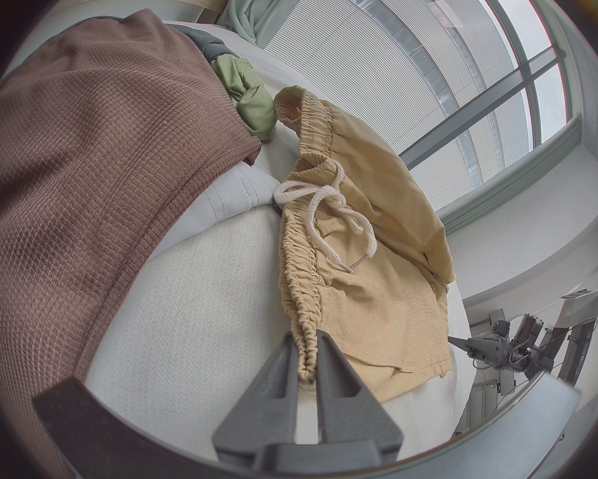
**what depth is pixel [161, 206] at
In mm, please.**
Around 59mm.

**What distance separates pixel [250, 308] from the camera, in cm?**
Approximately 8.9cm.

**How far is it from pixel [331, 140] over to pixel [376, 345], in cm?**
Looks like 17.6cm.

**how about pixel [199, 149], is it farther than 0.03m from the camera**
yes

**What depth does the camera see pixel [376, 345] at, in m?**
Approximately 0.114m.

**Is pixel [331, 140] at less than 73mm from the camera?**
no

